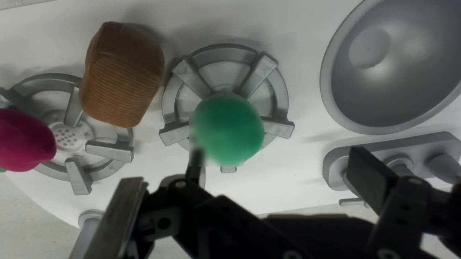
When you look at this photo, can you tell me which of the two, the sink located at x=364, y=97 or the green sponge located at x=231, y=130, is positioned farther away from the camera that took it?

I think the sink.

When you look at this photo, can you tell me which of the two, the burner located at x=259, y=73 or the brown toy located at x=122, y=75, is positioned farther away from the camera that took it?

I think the burner.

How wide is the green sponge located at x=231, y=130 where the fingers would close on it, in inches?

Close to 2.4 inches.

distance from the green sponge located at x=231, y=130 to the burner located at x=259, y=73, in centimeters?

Best guess: 7.3 centimeters.

